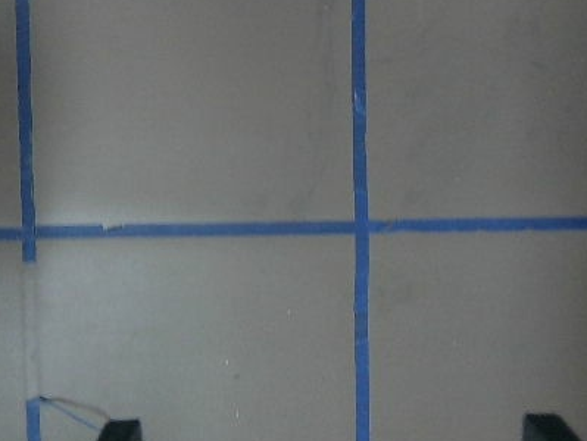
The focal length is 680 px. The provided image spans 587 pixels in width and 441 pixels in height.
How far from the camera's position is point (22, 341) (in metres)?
0.511

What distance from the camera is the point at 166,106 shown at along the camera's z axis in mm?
494

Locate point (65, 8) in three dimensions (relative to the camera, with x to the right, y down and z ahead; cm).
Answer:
(-16.5, -15.4, 48.5)

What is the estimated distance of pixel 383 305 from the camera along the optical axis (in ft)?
1.687

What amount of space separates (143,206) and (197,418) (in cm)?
16.5

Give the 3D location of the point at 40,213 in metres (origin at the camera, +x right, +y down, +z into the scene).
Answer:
(-0.187, -0.005, 0.501)

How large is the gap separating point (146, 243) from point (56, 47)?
0.513 ft

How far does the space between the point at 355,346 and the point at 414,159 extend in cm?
14.6

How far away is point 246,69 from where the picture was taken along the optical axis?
1.616ft

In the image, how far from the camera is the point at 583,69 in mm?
498

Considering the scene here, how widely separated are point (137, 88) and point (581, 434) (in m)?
0.421

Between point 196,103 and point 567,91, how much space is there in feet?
0.887

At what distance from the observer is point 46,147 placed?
49.6 centimetres

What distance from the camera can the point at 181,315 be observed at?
512 millimetres

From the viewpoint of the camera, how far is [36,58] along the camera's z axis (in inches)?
19.22

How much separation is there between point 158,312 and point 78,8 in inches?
9.05

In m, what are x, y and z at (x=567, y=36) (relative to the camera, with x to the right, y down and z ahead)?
(0.198, -0.134, 0.495)

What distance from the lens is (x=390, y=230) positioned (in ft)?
1.667
